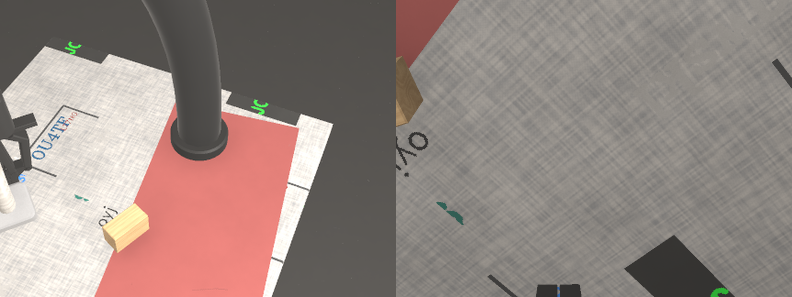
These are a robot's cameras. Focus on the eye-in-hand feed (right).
**What's farther from the viewpoint: the surface at [757, 17] or the surface at [462, 271]?**
the surface at [462, 271]

**How far from the camera would you say the surface at [479, 190] is?**
approximately 33.6 cm

**What distance separates the surface at [535, 5] from the camera?**
approximately 28.7 cm

**Range to the surface at [751, 252]?**
approximately 36.6 cm

**How far back from the lens is the surface at [676, 189]?**
approximately 34.2 cm

